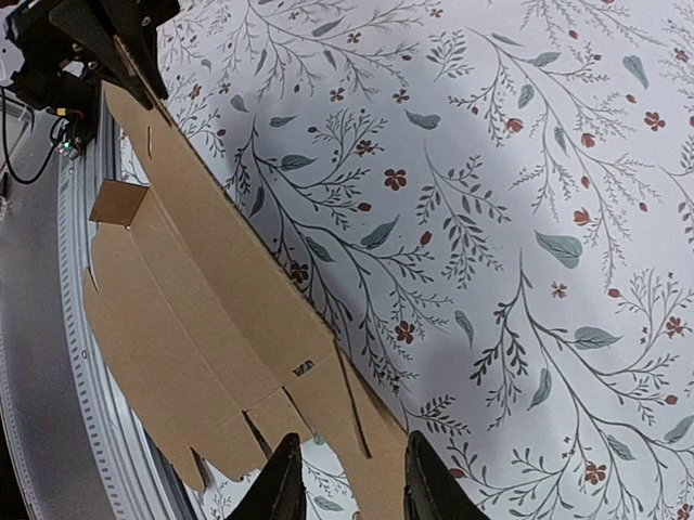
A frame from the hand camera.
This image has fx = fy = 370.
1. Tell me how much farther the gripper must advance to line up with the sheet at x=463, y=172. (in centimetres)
About 17.6 cm.
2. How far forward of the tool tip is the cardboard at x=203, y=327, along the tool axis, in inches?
Approx. 6.1 in.
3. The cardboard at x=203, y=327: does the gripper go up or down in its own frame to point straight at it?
Move the gripper down.
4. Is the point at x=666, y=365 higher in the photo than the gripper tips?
Yes.
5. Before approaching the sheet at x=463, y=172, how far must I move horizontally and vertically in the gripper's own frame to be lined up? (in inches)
The gripper should go 3.0 in right and 1.6 in up.
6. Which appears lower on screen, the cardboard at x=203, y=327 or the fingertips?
The fingertips are lower in the photo.
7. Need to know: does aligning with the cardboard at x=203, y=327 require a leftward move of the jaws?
yes
